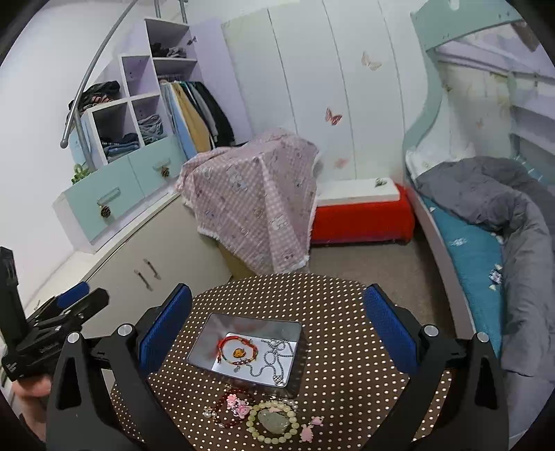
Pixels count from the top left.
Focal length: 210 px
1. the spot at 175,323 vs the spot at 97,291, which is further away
spot at 97,291
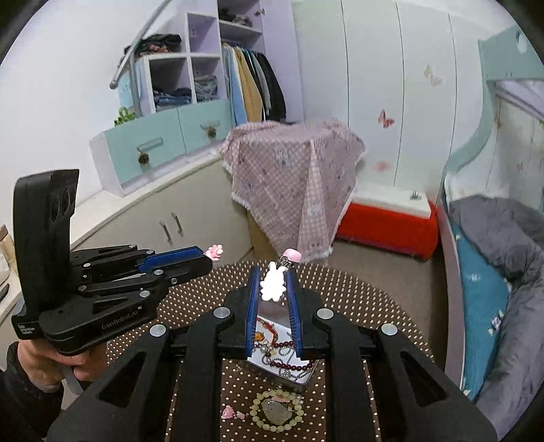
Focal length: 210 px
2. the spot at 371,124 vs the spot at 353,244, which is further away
spot at 353,244
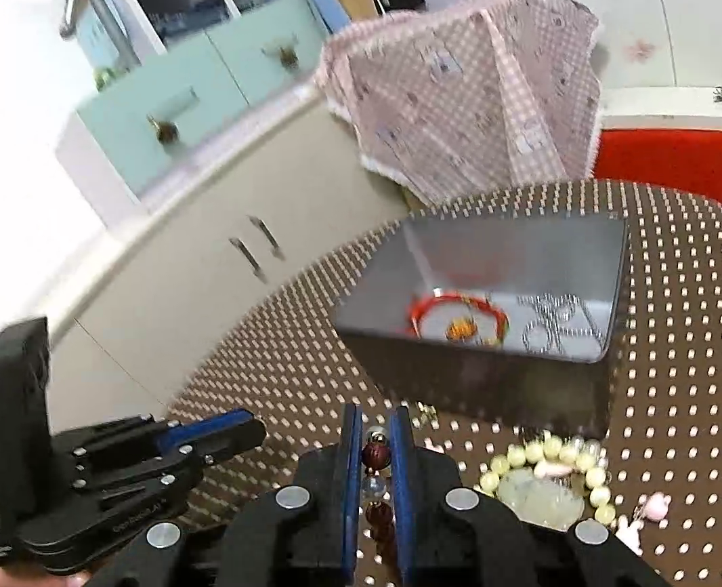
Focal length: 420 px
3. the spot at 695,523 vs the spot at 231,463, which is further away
spot at 231,463
